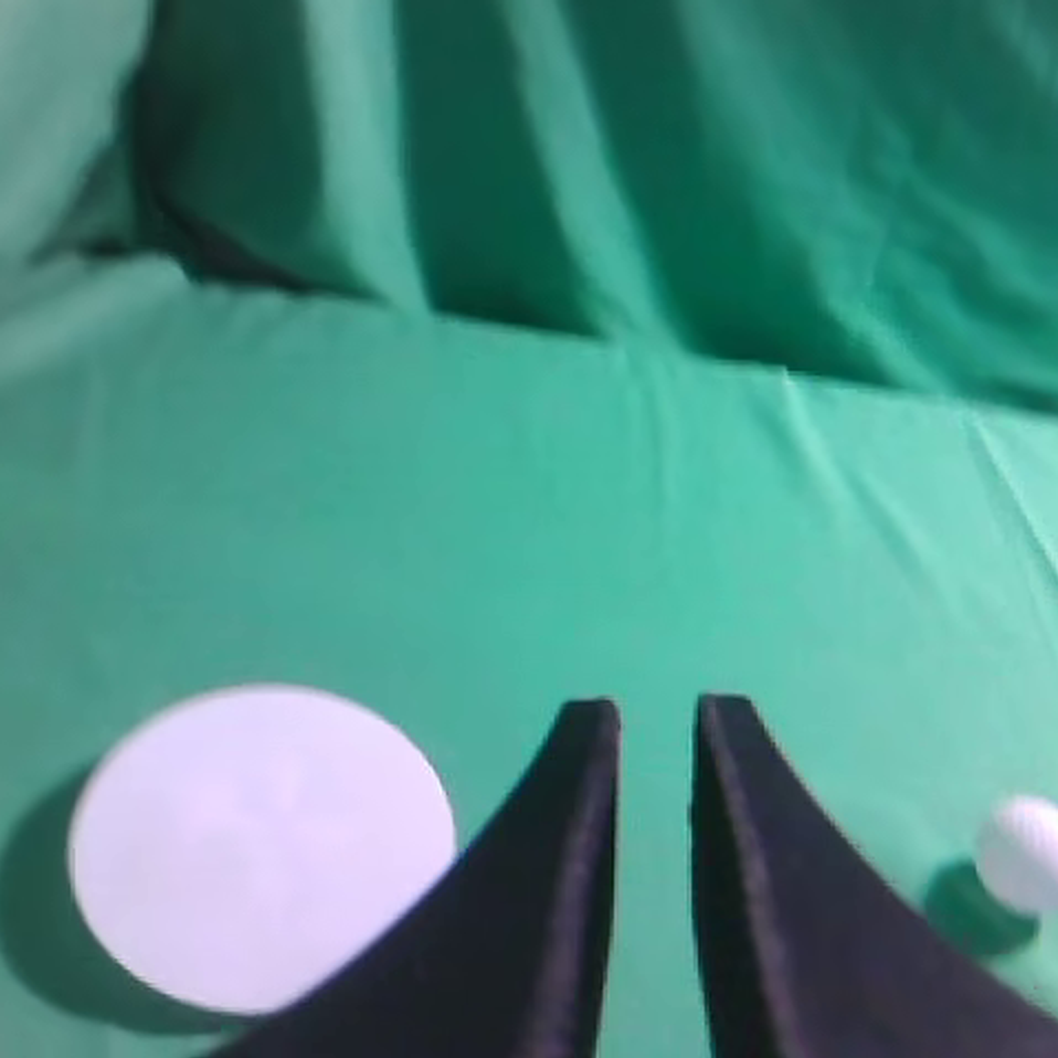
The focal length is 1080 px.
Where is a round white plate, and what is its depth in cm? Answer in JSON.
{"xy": [259, 842], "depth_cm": 35.0}
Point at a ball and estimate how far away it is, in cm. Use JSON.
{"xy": [1034, 851], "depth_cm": 38.4}
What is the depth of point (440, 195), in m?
0.669
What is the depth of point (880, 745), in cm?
45.8
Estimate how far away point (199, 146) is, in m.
0.625
